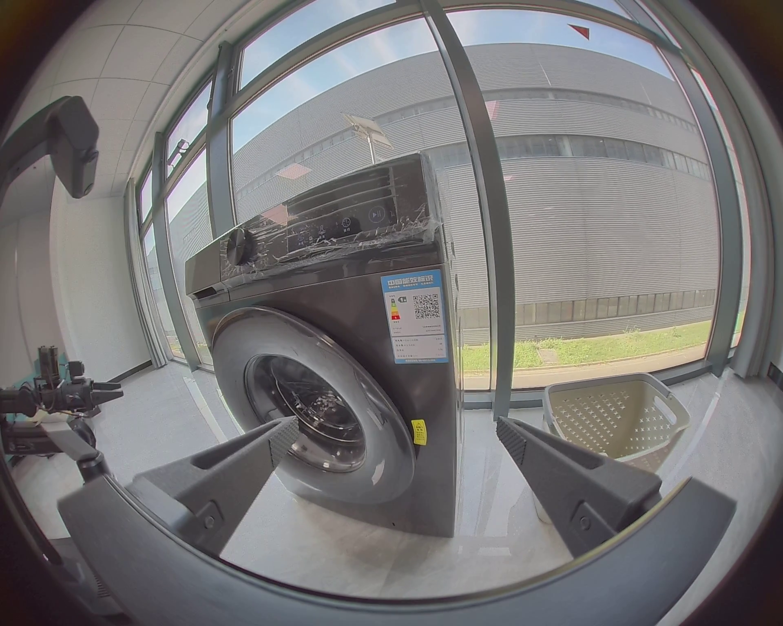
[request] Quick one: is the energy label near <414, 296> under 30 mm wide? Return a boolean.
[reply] False
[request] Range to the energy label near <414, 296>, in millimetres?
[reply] Looks like 228 mm.
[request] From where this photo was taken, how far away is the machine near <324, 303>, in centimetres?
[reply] Roughly 26.5 cm from the viewpoint.
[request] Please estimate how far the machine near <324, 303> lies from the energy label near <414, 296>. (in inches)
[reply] ~4.6 in
